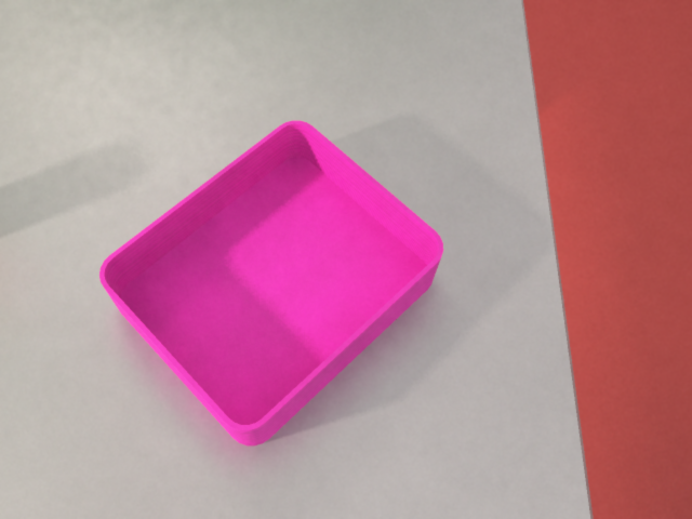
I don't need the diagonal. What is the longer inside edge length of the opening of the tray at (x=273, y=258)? 5.4 inches
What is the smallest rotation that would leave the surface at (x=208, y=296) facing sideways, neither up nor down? 90 degrees
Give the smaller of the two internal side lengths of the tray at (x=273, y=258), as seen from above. 4.5 inches
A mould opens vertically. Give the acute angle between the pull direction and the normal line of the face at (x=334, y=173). 90 degrees
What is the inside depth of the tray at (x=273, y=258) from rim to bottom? 1.3 inches
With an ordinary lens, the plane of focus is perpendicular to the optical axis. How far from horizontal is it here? 26 degrees
